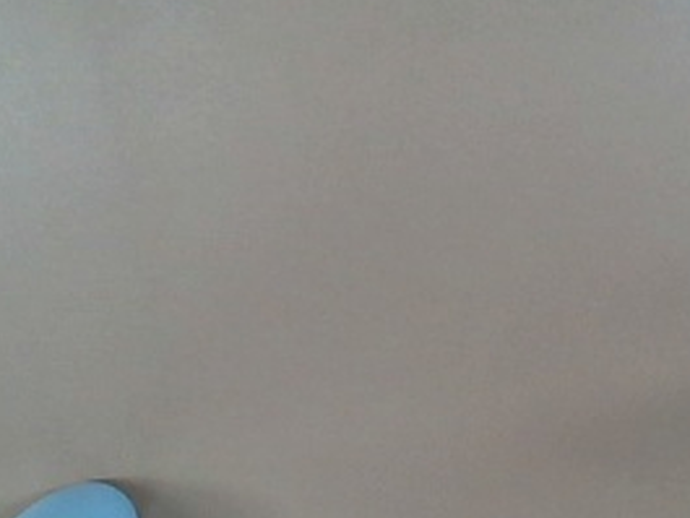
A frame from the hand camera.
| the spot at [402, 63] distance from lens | 0.567 m |
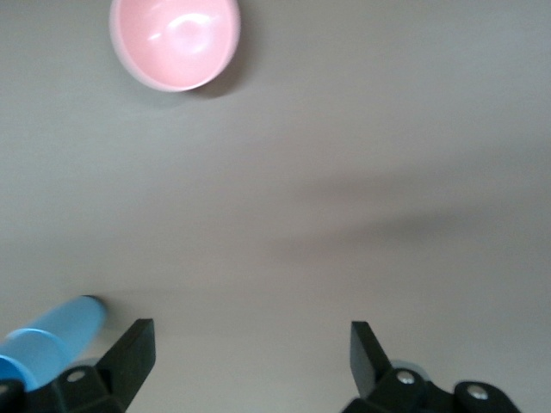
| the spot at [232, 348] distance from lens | 0.509 m |
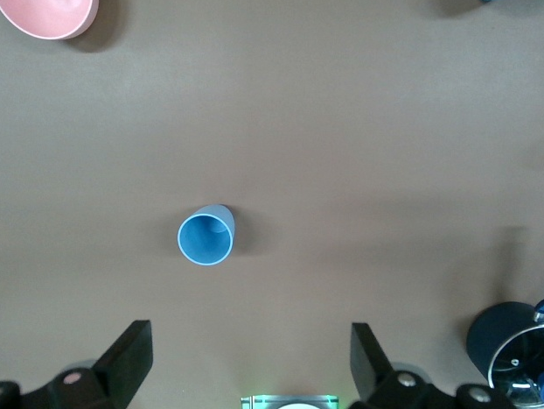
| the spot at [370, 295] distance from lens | 0.621 m |
